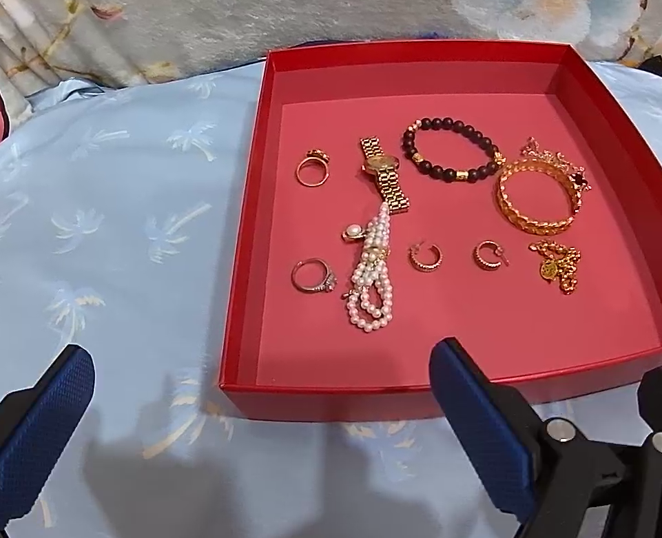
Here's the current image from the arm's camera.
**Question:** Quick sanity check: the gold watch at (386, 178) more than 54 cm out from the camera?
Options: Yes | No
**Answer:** No

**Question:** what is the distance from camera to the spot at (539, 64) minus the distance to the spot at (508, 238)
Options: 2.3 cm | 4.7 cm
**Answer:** 4.7 cm

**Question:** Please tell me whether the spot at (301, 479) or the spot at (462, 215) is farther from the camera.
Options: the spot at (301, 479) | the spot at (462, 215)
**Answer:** the spot at (462, 215)

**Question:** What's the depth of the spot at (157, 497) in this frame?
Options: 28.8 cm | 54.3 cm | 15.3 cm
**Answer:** 15.3 cm

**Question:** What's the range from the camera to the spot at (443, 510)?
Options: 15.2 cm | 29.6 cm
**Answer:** 15.2 cm

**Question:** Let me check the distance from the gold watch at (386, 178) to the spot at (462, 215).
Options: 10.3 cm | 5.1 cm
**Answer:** 5.1 cm

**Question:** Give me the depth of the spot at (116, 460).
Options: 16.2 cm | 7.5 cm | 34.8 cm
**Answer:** 16.2 cm

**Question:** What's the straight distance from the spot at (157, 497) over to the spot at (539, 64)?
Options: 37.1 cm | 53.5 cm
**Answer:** 37.1 cm

